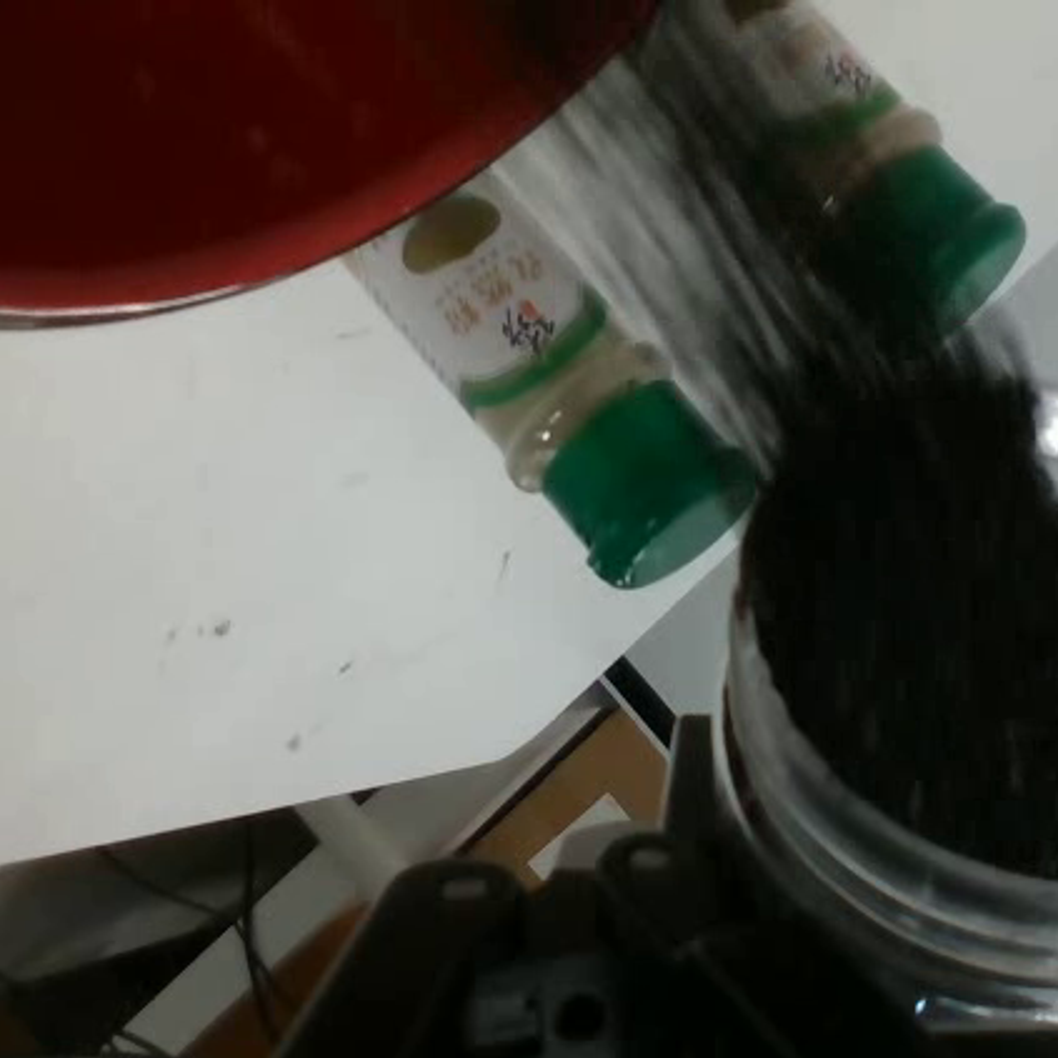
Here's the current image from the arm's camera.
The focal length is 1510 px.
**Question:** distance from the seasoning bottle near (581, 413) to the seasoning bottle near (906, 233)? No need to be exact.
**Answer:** 7 cm.

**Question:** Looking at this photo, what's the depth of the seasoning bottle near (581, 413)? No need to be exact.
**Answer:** 28 cm.

